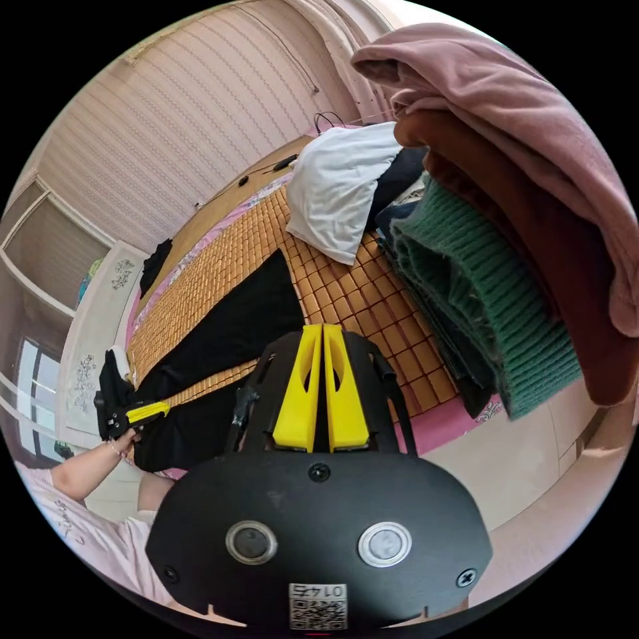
Query: I want to know how far the surface at (385, 210) is from the camera.
Result: 7.5 inches
Query: Which one is closer to the lens, the surface at (225, 241) or the surface at (253, 347), in this image?
Result: the surface at (253, 347)
Query: Between the surface at (299, 485) and the surface at (259, 176), how much farther out is the latter?
Result: 32.4 inches
Query: Tell me the distance from the viewpoint to the surface at (200, 390).
Result: 14.4 inches
